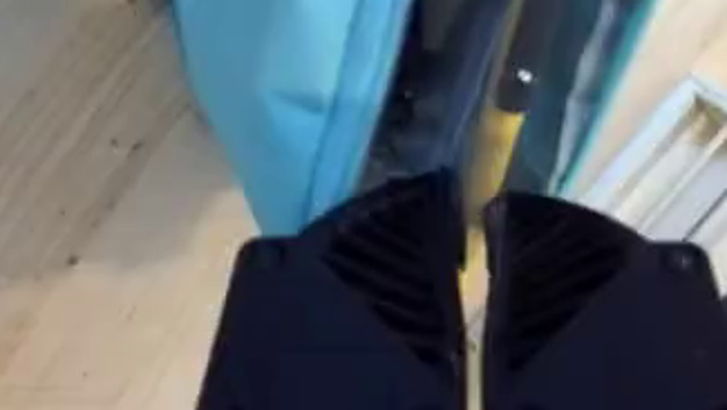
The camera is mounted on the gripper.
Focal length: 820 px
When the surface at (701, 99) and the surface at (27, 142) are compared by distance to the camera, the closer is the surface at (27, 142).
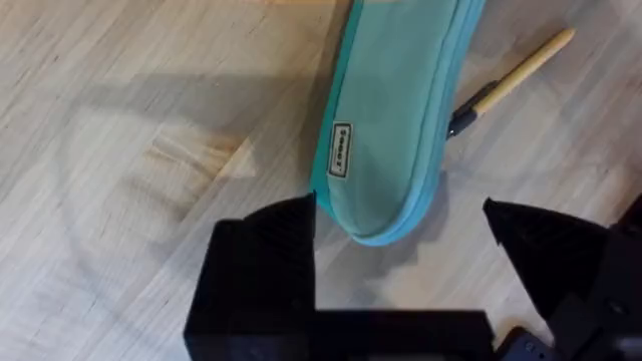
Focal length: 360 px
When the surface at (299, 329) and the small label @ (341, 161) are compared by distance to the camera, the closer is the surface at (299, 329).
